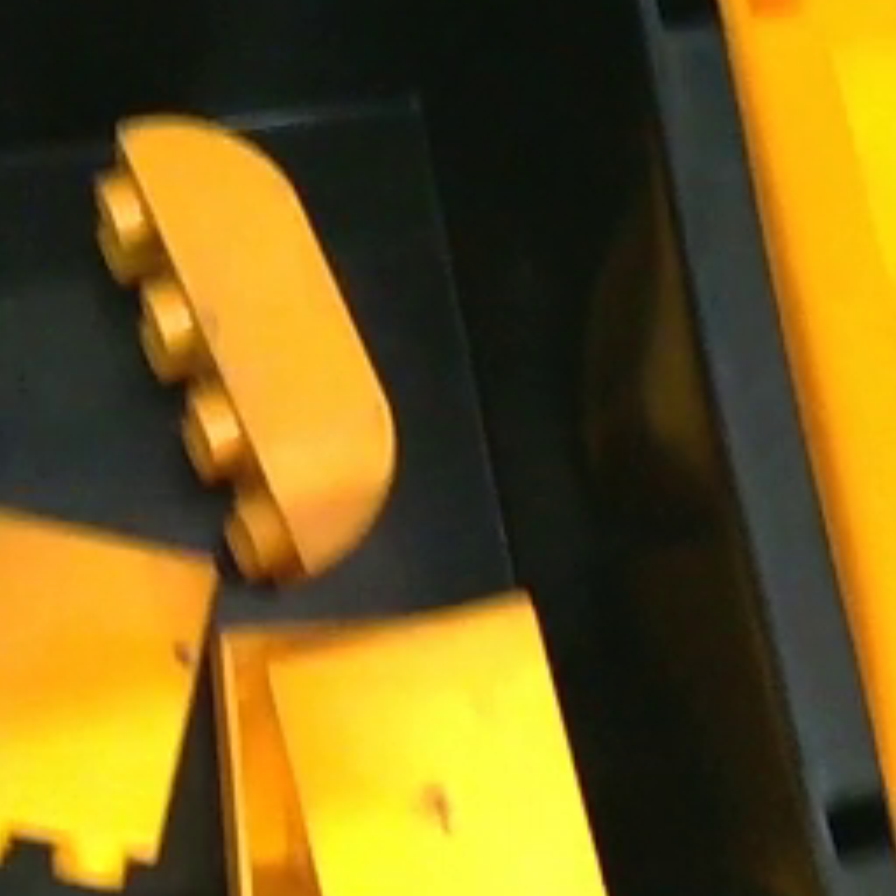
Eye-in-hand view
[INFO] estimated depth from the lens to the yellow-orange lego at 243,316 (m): 0.181
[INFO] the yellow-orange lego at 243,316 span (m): 0.063
